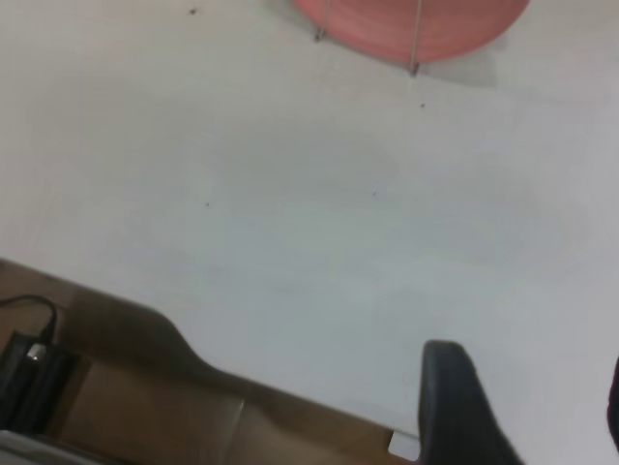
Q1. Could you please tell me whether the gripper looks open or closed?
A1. It looks open.

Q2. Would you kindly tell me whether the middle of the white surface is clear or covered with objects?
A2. The middle of the white surface is clear, apart from a few small dark specks.

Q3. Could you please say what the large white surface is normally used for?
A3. It looks like a tabletop, which is normally used for putting things on.

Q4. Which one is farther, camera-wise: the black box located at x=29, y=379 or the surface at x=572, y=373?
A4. the black box located at x=29, y=379

